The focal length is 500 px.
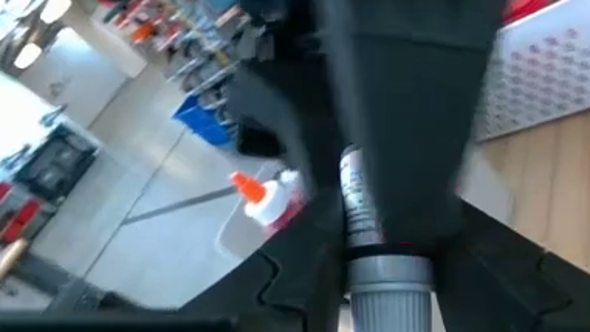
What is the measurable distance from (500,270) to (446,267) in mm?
22

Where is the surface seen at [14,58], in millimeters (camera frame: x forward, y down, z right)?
(4880, -1021, -2621)

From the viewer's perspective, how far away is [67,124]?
5.085 m

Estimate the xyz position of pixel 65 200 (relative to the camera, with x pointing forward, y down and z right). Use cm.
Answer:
(506.9, 32.3, -219.0)

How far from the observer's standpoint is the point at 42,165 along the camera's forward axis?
503.0cm

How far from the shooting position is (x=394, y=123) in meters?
0.084

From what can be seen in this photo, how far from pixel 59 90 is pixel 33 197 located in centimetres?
105.4

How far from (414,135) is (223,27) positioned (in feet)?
9.475

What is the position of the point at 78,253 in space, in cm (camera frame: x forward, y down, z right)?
(492.7, 80.2, -200.2)

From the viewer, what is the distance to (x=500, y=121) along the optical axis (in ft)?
1.079

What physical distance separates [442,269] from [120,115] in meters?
5.474

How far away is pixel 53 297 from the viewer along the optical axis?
2.495m

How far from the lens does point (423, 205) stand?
84 mm

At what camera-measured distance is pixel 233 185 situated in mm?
3318

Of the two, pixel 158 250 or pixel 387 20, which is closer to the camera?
pixel 387 20

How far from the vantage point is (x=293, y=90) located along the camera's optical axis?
14.3 cm

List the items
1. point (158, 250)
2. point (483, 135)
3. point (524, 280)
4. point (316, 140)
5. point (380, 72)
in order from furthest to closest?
point (158, 250) > point (483, 135) > point (316, 140) > point (380, 72) > point (524, 280)

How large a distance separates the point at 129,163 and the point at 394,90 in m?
5.275

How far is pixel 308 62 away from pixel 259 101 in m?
0.020

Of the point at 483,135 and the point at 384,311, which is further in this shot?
the point at 483,135

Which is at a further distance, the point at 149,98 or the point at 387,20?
the point at 149,98

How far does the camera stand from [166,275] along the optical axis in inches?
125.23

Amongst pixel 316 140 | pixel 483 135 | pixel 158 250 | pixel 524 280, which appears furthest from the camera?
pixel 158 250
